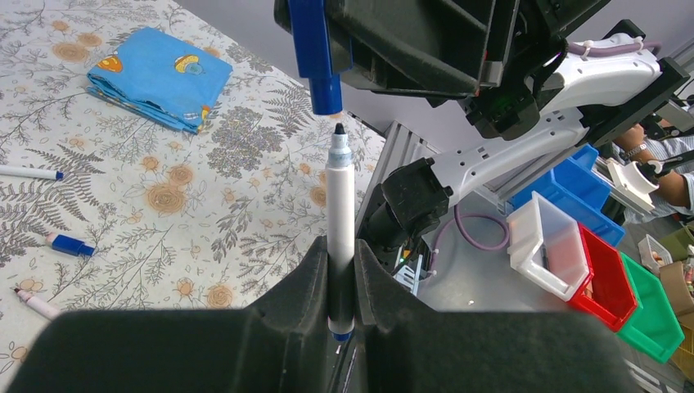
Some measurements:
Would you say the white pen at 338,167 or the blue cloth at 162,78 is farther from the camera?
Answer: blue cloth
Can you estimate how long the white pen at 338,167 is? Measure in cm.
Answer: 7.3
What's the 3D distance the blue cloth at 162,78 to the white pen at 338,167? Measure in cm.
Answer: 51.2
